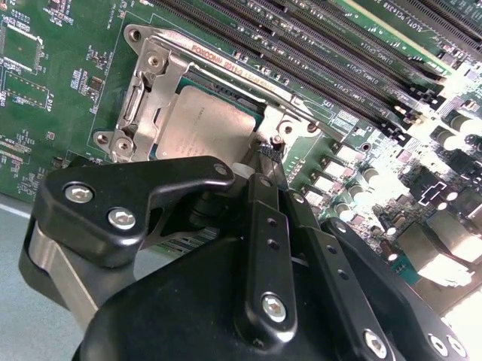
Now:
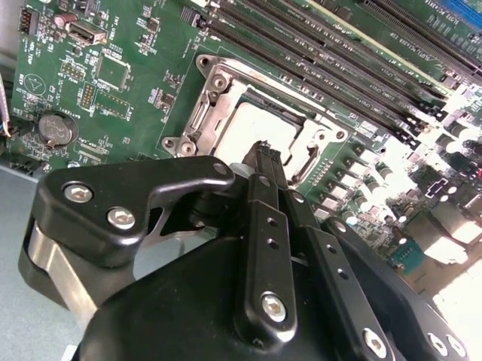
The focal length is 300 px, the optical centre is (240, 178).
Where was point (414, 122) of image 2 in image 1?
[404, 111]
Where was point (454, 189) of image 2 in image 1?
[454, 195]
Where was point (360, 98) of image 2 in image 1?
[335, 81]
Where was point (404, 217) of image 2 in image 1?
[394, 229]
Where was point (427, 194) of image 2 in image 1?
[421, 201]
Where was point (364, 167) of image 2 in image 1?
[344, 167]
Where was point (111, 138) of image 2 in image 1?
[32, 132]
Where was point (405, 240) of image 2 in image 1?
[396, 256]
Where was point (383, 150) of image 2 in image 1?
[366, 147]
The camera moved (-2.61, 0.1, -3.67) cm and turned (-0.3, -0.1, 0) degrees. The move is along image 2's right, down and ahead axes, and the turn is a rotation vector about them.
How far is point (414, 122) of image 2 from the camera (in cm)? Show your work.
In image 1: (404, 111)
Lens distortion: small
With the camera's turn undone = (404, 111) rotated by (0.3, 0.1, 0) degrees = (405, 109)
Parallax in y = 109 - 122 = -13 px
Pixels from centre = 109 - 178 = -69 px
Depth = (focal length × move down - pixels from centre × move ahead) / parallax = (300 × 0.1 - (-69) × (-3.67)) / (-13) = (30 - 253.23) / (-13) = -223.23 / (-13) = 17.2 cm
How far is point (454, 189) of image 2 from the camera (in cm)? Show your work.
In image 1: (454, 195)
Lens distortion: small
With the camera's turn undone = (454, 195) rotated by (0.3, 0.1, 0) degrees = (455, 193)
Parallax in y = 193 - 189 = 4 px, too small to triangulate
Depth by eye ≈ 19.6 cm
